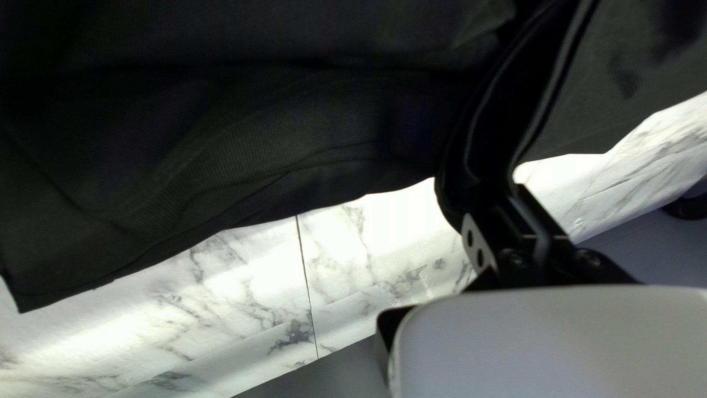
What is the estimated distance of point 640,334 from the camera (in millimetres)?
67

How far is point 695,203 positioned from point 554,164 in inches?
18.80

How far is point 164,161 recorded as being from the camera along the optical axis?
0.122m

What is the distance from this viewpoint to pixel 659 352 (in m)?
0.064

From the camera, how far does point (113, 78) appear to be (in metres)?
0.097

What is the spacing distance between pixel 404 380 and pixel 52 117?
101 mm

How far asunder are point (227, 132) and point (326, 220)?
0.121 m

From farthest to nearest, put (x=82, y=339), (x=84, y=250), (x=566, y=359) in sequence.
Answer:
1. (x=82, y=339)
2. (x=84, y=250)
3. (x=566, y=359)

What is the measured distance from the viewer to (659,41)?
0.142 metres

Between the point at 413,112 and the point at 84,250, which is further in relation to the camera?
the point at 413,112

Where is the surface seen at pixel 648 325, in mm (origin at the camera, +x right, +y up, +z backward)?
(54, -22, -69)

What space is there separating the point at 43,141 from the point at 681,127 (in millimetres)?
498

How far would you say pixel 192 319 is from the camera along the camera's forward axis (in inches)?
10.63

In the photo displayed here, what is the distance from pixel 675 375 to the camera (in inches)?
2.39

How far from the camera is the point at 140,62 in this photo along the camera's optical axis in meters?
0.092

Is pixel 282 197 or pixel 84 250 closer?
pixel 84 250

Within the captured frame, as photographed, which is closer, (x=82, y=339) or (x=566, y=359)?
(x=566, y=359)

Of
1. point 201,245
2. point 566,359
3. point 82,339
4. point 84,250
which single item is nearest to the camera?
point 566,359

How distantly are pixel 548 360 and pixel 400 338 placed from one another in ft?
0.080

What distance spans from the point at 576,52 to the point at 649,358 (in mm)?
105

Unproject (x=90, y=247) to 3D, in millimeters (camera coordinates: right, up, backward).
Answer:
(-91, -17, -138)

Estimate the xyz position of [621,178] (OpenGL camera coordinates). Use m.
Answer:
(0.304, 0.024, -0.427)

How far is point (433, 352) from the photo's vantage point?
0.067 metres
